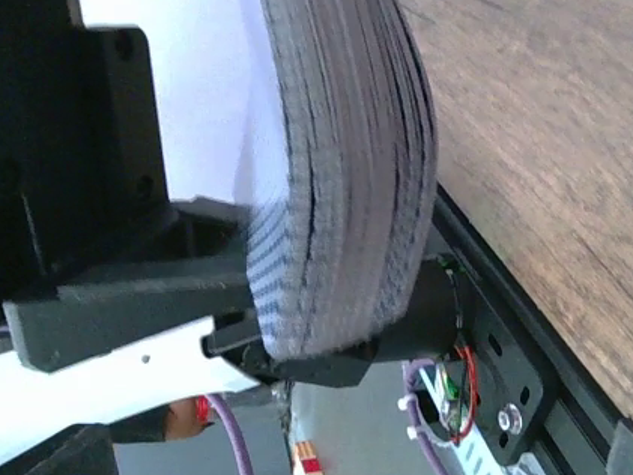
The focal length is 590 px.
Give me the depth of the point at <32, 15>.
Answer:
Its depth is about 128 millimeters.
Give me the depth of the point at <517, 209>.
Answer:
Its depth is about 313 millimeters.
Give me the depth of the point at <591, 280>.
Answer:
Its depth is about 260 millimeters.
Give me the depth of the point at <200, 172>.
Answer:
Its depth is about 623 millimeters.
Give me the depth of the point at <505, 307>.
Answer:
Its depth is about 321 millimeters.
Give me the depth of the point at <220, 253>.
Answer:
Its depth is about 165 millimeters.
